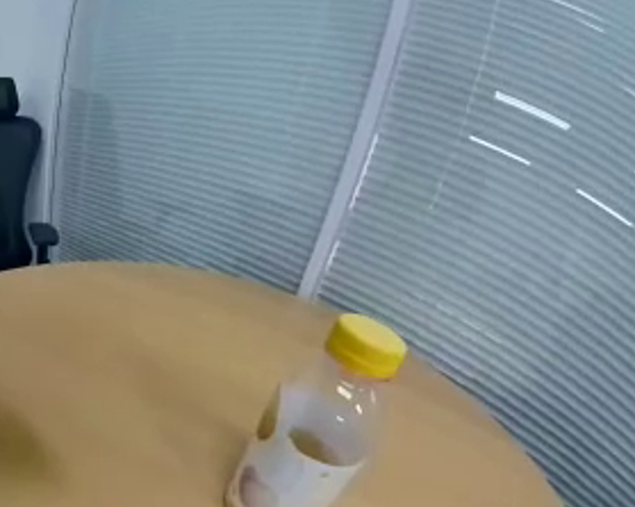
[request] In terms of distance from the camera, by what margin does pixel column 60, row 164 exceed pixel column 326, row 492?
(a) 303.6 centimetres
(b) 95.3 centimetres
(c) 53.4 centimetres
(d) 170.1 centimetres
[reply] (b)
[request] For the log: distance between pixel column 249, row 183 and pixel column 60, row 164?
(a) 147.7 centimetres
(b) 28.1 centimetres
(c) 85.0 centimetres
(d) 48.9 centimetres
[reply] (c)
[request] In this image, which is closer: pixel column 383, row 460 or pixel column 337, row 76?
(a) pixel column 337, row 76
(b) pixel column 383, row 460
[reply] (b)
